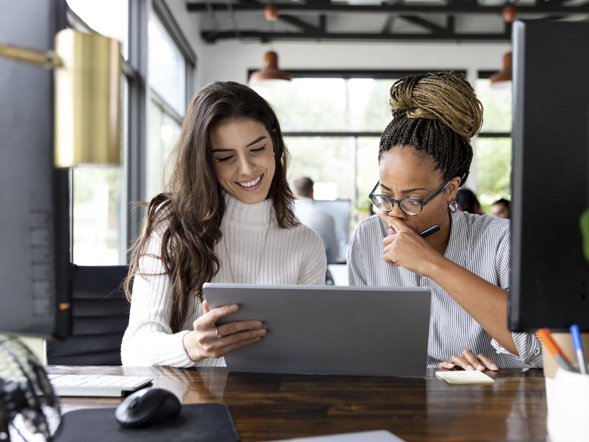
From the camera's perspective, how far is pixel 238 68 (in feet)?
25.9

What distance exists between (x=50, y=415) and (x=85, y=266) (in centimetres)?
102

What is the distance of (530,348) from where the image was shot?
1371 millimetres

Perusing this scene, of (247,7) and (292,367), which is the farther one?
(247,7)

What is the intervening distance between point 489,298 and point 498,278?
0.78ft

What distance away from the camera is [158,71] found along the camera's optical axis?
578 cm

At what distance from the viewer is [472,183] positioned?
775cm

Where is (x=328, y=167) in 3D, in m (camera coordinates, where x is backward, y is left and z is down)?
(-7.83, -0.45, -0.71)

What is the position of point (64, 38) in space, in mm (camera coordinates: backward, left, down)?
(-597, 228, -181)

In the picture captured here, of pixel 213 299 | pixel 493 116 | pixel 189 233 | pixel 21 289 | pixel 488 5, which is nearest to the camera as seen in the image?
pixel 21 289

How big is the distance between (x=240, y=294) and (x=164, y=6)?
202 inches

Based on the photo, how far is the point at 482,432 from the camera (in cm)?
84

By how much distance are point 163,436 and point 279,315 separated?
33 cm

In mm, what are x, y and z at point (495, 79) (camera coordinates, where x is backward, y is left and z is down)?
(-5631, -1906, -1338)

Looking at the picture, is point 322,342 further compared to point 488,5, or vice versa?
point 488,5

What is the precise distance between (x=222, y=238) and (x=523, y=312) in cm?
118

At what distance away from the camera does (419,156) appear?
165 centimetres

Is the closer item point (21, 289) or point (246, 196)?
point (21, 289)

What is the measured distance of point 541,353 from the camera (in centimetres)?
139

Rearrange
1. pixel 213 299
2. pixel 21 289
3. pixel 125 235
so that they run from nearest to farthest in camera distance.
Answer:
pixel 21 289, pixel 213 299, pixel 125 235

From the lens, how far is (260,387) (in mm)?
1088

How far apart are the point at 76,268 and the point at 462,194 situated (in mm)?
3026

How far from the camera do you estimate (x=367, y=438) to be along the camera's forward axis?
2.59ft
